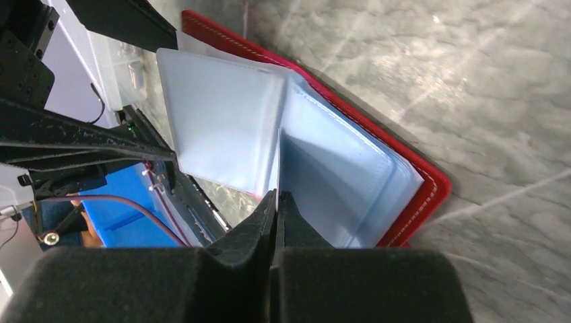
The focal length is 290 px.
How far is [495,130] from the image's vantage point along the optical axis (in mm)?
84

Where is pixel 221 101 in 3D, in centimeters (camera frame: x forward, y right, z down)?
(15.3, -3.6, -3.0)

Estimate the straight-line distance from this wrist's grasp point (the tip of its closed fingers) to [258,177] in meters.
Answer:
0.036

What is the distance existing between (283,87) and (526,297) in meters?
0.122

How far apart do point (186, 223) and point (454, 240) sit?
404mm

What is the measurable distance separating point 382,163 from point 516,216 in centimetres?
4.5

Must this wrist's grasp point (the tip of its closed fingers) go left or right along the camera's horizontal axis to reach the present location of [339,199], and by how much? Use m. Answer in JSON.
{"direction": "right", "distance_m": 0.029}

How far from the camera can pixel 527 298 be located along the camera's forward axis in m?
0.095

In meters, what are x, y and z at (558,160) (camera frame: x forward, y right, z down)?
(0.076, 0.070, 0.000)

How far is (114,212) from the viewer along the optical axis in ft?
1.884

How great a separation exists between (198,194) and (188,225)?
12.1 cm

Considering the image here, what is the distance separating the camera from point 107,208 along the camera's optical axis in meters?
0.575

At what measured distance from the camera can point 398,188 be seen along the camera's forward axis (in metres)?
0.111

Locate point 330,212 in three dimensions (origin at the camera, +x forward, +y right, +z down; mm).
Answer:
(146, 20, 26)

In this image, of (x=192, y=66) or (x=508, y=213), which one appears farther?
(x=192, y=66)

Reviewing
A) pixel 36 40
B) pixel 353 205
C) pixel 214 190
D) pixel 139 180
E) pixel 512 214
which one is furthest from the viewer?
pixel 139 180

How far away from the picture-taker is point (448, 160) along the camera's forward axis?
9.9cm

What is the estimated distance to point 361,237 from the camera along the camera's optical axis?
5.34 inches

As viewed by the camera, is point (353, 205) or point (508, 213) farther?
point (353, 205)

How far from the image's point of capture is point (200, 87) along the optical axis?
0.492ft

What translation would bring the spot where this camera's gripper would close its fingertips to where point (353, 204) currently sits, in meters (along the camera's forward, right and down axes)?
(-0.016, 0.034, 0.002)

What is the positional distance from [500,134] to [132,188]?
2.090 ft

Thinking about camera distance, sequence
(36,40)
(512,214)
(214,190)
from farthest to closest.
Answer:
(214,190)
(36,40)
(512,214)

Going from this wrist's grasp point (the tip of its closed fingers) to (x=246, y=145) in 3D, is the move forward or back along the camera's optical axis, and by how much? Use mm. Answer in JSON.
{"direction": "forward", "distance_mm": 19}

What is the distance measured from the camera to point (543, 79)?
2.83 inches

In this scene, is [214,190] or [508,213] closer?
[508,213]

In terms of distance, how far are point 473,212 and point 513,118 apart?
3.5 cm
